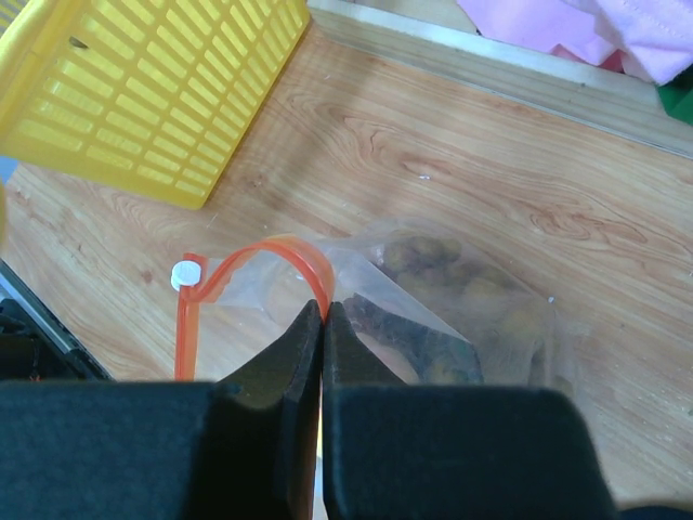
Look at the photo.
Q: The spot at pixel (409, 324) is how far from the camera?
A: Roughly 329 mm.
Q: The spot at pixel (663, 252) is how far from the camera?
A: Roughly 307 mm.
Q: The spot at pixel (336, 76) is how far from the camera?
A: Roughly 449 mm.
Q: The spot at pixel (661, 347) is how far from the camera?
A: Roughly 296 mm.
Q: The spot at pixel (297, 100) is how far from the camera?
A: Roughly 462 mm.
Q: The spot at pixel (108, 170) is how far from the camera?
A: Roughly 346 mm.
